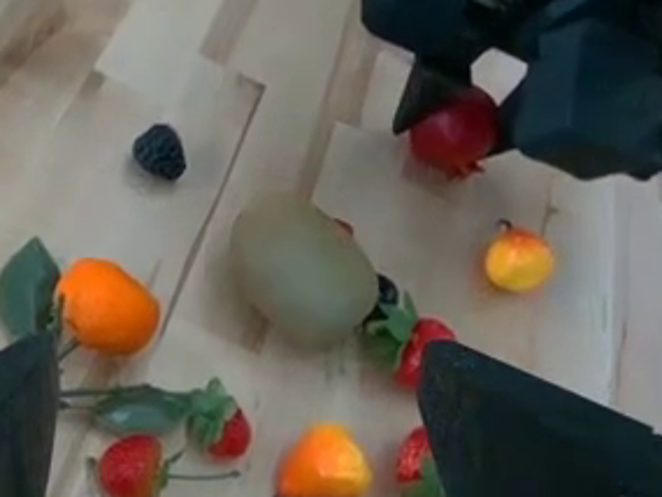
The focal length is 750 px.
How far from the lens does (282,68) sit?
16.93 inches

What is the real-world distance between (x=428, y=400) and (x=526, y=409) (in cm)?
2.5

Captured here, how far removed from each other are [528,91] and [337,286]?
0.12m

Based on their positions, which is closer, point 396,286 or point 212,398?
point 212,398

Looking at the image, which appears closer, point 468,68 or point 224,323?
point 224,323

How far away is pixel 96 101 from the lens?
363 mm

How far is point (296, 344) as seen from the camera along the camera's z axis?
347 mm

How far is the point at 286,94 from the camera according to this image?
422 mm

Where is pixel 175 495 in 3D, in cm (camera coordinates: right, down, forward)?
(-6.1, 9.7, 28.9)

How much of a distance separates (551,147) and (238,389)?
0.16 m

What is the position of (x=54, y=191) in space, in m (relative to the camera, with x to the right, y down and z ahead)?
(-0.126, -0.026, 0.328)

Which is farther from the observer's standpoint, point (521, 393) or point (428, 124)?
point (428, 124)

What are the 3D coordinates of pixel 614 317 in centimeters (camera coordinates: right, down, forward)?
(14.8, 3.7, 44.4)

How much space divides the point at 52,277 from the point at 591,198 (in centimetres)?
32.6

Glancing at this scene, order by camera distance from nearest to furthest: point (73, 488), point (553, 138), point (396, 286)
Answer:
point (73, 488), point (553, 138), point (396, 286)

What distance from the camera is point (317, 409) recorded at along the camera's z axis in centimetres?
33.6

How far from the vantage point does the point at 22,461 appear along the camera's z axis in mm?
83

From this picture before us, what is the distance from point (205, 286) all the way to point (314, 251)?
0.179ft

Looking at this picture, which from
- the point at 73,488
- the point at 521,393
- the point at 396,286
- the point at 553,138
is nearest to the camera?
the point at 521,393

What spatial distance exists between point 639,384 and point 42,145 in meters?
0.33

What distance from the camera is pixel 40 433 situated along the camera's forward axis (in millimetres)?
91

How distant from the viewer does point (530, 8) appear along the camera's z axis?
1.188 feet

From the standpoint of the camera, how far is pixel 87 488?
274 millimetres
